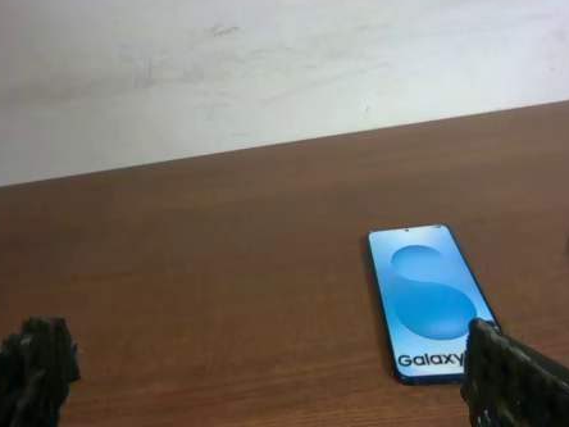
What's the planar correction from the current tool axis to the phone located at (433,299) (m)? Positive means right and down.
+0.119, +0.135
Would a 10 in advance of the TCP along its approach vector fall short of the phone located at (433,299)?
no
